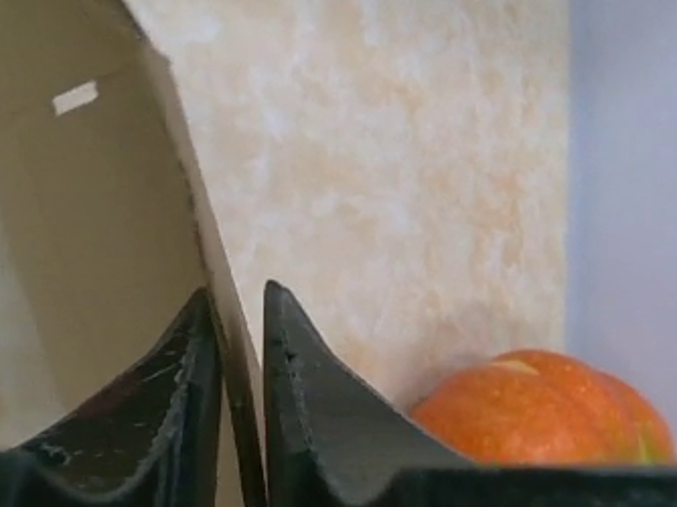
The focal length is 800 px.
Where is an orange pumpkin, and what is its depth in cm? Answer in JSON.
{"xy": [528, 406], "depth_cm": 46.8}
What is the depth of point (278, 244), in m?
0.49
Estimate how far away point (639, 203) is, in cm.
66.5
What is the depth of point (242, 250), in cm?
47.8
